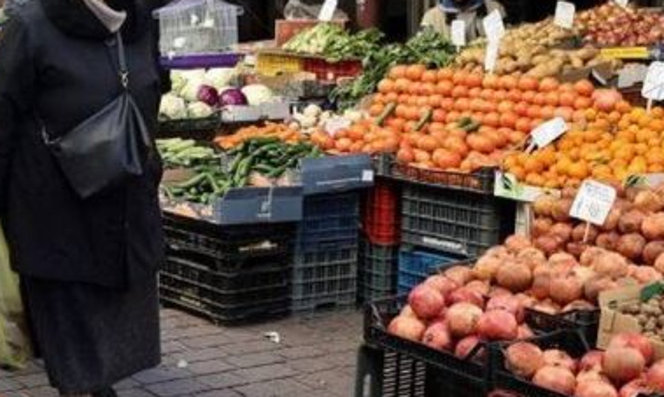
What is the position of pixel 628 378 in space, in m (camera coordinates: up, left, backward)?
(-0.59, -0.97, -4.45)

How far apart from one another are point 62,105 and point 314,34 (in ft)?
21.6

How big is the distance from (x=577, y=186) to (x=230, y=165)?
1962 millimetres

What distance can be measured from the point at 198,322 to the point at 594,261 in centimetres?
249

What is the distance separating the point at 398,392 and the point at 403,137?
2544mm

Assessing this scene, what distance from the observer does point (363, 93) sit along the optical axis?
385 inches

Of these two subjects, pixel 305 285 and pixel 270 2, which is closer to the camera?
pixel 305 285

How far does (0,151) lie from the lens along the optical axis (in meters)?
4.80

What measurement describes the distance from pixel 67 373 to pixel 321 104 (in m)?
5.49

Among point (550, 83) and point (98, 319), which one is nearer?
point (98, 319)

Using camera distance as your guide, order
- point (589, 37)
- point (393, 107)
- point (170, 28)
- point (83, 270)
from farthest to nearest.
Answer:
point (170, 28) → point (589, 37) → point (393, 107) → point (83, 270)

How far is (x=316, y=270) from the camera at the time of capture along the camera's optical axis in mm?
7438

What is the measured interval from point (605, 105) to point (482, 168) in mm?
1183

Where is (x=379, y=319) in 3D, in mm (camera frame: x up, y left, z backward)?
(-477, -186, -5275)

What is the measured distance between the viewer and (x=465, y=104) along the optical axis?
813cm

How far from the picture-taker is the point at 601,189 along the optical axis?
6.03 meters

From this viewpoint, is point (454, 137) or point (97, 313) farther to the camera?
point (454, 137)

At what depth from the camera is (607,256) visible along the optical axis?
18.4 feet

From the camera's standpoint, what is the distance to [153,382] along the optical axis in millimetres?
6203

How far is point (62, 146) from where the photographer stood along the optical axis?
474 centimetres

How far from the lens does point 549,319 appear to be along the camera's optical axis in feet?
16.5

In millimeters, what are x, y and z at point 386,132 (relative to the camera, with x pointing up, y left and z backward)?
(387, -313, -7878)

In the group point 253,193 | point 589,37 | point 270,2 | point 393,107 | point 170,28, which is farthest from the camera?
point 270,2
